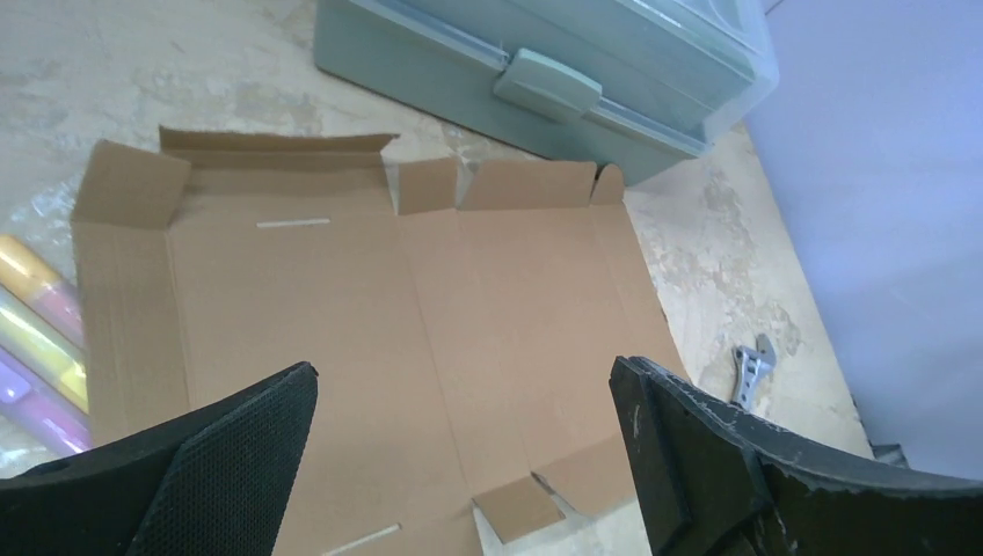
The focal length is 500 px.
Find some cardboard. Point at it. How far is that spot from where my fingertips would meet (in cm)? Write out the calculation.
Where the fingertips would meet: pixel (472, 364), depth: about 14.8 cm
Cardboard: pixel (461, 313), depth: about 46.3 cm
Forward = object depth - fingertip depth = 46.3 - 14.8 = 31.5 cm
Right of the fingertips: about -2.7 cm
Down from the fingertips: about 0.4 cm
Total distance = sqrt(forward^2 + right^2 + down^2) = sqrt(31.5^2 + (-2.7)^2 + 0.4^2) = 31.6 cm
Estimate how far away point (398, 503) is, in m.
0.38
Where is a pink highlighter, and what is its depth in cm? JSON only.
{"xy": [31, 280], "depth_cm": 30.7}
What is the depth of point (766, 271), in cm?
72.8
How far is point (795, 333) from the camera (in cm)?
71.1
